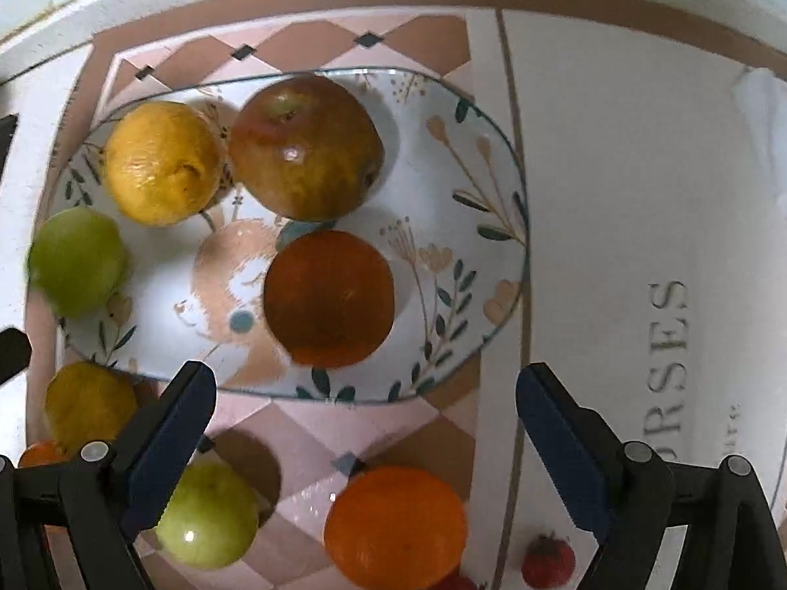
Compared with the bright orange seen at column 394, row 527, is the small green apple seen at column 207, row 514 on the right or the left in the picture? left
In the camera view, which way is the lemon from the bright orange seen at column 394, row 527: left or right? left
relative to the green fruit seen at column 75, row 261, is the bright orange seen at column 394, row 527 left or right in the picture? right
